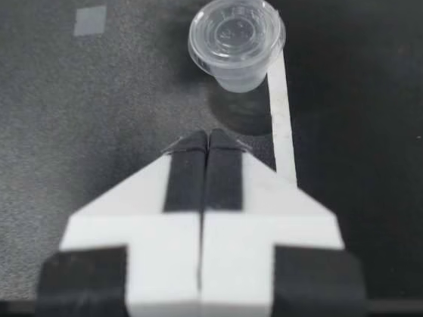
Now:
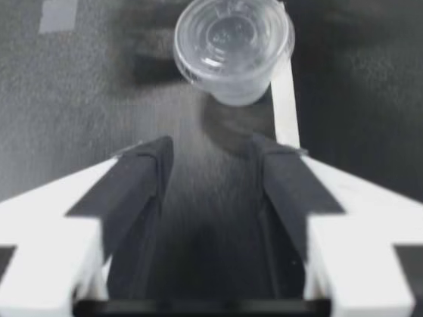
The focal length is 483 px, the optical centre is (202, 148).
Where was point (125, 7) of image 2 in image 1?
[146, 14]
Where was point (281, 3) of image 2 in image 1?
[277, 10]
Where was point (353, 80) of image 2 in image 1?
[335, 72]
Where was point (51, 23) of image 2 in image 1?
[83, 28]
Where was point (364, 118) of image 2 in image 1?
[343, 101]
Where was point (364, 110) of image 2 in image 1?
[343, 95]
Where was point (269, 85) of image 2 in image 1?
[265, 76]
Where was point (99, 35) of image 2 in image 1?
[124, 37]
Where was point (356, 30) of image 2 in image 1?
[337, 32]
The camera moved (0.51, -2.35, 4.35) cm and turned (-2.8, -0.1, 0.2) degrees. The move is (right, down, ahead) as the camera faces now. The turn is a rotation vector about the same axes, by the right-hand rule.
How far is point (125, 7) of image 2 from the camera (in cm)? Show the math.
Match in image 1: (146, 14)
Lens distortion: small
Without the rotation = (146, 14) rotated by (2.8, 0.1, -0.2) degrees = (146, -12)
Disparity in x = 146 − 125 = 21 px
Pixels from centre = 146 − 202 = -56 px
Depth = (focal length × move right − pixels from centre × move ahead) / disparity = (483 × 0.51 − (-56) × 4.35) / 21 = (246.33 − (-243.6)) / 21 = 489.93 / 21 = 23.3 cm
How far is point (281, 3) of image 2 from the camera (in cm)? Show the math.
Match in image 1: (277, 10)
Lens distortion: small
Without the rotation = (277, 10) rotated by (2.8, 0.1, -0.2) degrees = (278, -16)
Disparity in y = -16 − 3 = -19 px
Pixels from centre = -16 − 148 = -164 px
Depth = (focal length × move down − pixels from centre × move ahead) / disparity = (483 × (-2.35) − (-164) × 4.35) / (-19) = (-1135.05 − (-713.4)) / (-19) = -421.65 / (-19) = 22.2 cm
